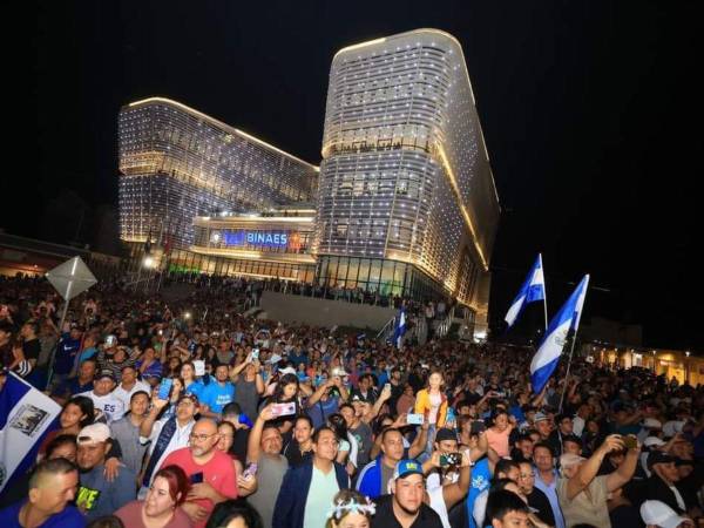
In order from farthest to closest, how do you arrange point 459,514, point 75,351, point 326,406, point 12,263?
point 12,263 > point 75,351 > point 326,406 > point 459,514

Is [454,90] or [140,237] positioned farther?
[140,237]

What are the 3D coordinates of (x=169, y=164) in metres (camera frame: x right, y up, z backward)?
(-32.30, 17.55, -71.44)

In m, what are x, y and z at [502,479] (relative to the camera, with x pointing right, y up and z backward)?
(1.42, -2.03, -3.80)

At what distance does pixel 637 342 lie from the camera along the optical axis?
59656 millimetres

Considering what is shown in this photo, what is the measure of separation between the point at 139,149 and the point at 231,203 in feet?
61.7

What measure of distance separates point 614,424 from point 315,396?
21.7ft

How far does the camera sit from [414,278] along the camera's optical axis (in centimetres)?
4262

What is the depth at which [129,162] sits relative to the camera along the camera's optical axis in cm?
7531

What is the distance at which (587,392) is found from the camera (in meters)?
12.0

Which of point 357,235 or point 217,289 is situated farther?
point 357,235

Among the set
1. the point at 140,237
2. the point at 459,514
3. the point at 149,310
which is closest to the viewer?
the point at 459,514

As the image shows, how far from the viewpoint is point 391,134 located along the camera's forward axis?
4381cm

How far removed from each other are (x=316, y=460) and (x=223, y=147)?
268 ft

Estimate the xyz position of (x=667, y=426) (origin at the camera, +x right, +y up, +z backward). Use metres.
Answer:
(6.11, -3.15, -7.83)

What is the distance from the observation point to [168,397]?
5344 mm

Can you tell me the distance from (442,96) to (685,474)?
4371 cm

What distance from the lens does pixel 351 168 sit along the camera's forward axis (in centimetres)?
4491

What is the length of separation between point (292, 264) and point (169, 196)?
30.3 m

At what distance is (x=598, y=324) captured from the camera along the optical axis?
6269 centimetres

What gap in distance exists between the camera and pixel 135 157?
74.5 meters

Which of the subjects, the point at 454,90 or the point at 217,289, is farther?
the point at 454,90

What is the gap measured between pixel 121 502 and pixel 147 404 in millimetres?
1399
